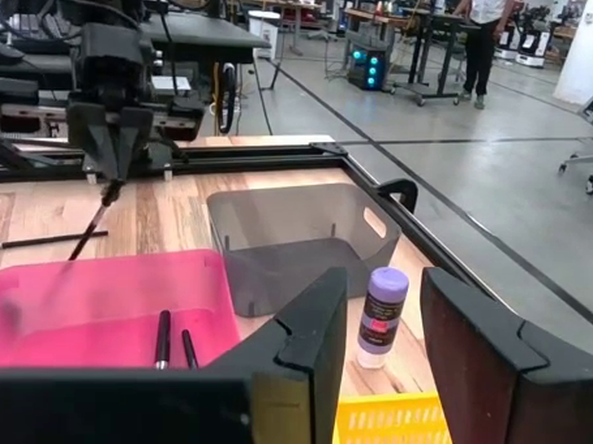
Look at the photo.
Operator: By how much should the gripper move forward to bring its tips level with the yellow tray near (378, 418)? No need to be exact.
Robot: The yellow tray near (378, 418): 14cm.
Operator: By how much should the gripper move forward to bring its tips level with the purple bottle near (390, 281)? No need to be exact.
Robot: The purple bottle near (390, 281): 22cm.
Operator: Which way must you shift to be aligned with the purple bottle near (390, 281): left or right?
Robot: From what I can see, right.
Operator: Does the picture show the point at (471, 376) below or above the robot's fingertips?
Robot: In the picture, the point at (471, 376) is below the robot's fingertips.
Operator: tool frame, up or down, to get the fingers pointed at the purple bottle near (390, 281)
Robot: The gripper should go down.
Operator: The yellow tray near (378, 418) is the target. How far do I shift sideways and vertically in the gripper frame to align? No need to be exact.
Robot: Move the gripper 1cm to the right and 19cm down.
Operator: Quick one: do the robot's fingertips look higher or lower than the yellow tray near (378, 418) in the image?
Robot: The robot's fingertips are higher in the image.
